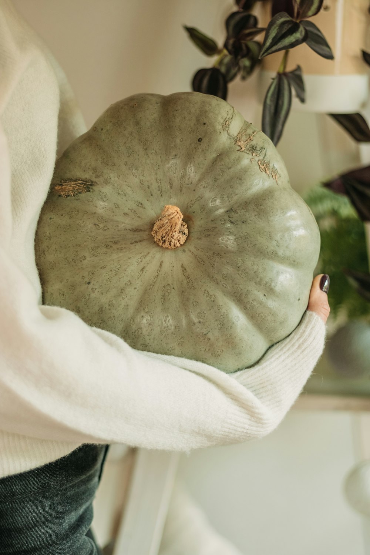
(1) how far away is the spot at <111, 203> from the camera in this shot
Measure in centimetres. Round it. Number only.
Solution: 73
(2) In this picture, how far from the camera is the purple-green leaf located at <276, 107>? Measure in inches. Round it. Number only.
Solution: 37
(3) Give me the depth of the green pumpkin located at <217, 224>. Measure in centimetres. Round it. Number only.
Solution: 73
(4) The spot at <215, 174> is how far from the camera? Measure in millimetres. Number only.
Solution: 726
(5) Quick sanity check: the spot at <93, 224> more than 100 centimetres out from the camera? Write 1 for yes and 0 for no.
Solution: 0
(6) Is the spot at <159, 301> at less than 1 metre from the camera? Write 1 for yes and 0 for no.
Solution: 1
